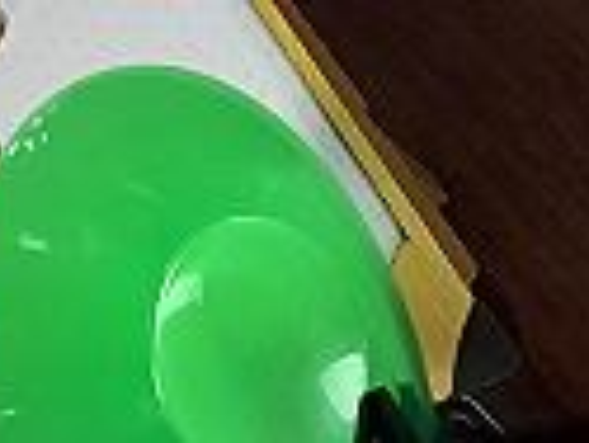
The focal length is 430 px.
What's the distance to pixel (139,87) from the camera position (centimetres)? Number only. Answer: 14.5
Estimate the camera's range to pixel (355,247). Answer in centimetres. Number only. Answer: 11.2
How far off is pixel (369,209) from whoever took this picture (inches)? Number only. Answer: 11.7
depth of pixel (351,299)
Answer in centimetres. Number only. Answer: 14.3
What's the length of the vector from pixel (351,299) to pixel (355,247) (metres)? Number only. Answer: 0.037
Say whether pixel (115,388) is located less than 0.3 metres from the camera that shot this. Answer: yes
